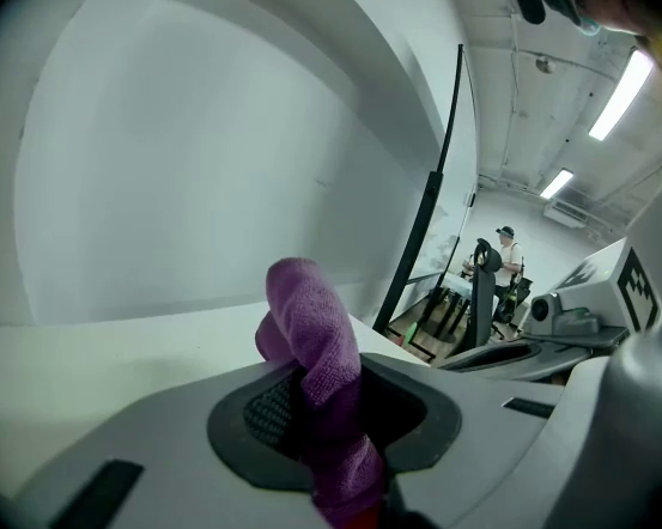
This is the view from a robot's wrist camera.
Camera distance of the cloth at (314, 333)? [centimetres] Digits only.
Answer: 8.3
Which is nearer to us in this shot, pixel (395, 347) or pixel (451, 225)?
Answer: pixel (395, 347)
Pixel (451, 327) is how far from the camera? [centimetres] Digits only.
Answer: 221.1
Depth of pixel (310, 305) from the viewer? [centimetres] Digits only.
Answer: 8.9
